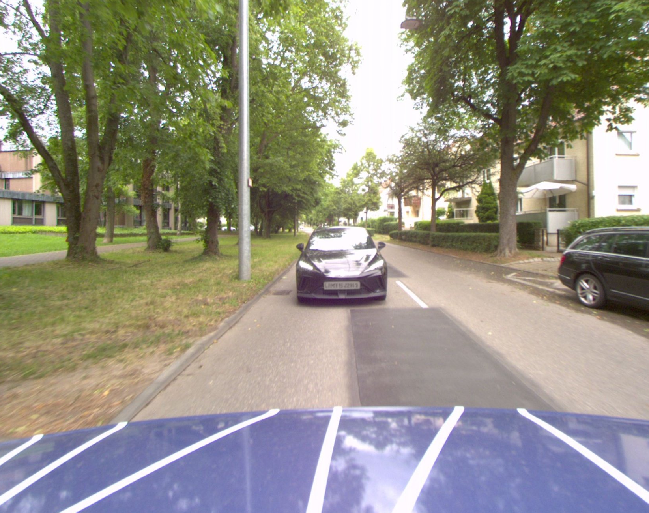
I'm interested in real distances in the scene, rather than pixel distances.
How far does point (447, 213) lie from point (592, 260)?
29.7 meters

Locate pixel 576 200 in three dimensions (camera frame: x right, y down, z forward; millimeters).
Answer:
(14040, -3125, 19156)

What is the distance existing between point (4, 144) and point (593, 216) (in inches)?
2311

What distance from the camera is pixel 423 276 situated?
11.6 meters

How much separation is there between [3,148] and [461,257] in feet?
171

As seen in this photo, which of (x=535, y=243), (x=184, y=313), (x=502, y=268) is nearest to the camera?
(x=184, y=313)

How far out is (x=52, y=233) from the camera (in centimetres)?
3120

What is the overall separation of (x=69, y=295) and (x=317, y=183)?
108 ft

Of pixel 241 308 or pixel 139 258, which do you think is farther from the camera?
pixel 139 258

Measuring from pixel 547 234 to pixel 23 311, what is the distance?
20.1m

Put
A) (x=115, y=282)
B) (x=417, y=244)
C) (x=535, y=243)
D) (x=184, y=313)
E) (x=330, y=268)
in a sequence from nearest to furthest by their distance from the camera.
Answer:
(x=184, y=313)
(x=330, y=268)
(x=115, y=282)
(x=535, y=243)
(x=417, y=244)

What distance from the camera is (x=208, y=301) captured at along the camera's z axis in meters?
7.14

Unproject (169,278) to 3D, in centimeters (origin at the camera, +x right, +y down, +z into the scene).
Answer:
(-458, 60, 1101)

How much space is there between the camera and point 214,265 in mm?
13611

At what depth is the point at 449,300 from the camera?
797cm

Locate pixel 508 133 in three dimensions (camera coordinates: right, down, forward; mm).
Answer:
(7046, -4693, 13013)

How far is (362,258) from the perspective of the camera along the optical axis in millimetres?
7649

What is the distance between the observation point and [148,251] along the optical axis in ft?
60.5

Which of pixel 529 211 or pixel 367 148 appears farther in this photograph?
pixel 367 148

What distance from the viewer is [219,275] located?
1104cm

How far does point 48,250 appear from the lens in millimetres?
19243

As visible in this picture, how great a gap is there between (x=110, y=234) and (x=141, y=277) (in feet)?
62.5

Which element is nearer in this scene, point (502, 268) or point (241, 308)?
point (241, 308)
